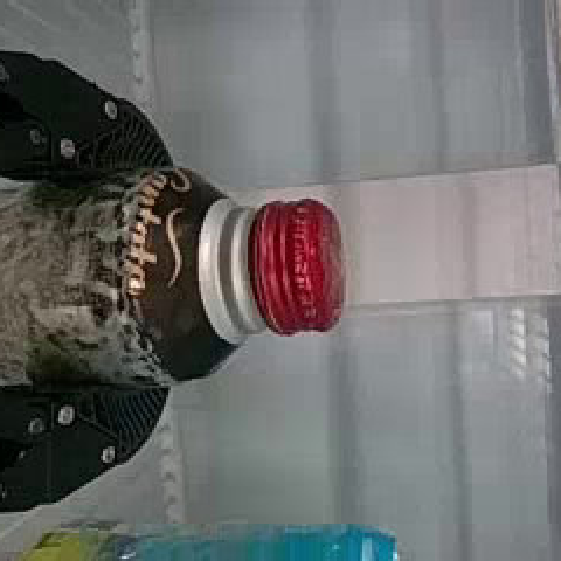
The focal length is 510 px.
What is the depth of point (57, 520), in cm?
24.7
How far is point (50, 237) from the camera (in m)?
0.139
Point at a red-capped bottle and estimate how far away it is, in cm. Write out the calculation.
Position in the image: (106, 284)
Opposite edges: (129, 174), (129, 384)
Size in pixels = 384 - 174 = 210 px
True size ≈ 5.9 cm
Depth = focal length × true size / size in pixels = 510 × 5.9 / 210 = 14.3 cm
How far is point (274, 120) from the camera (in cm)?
35.8
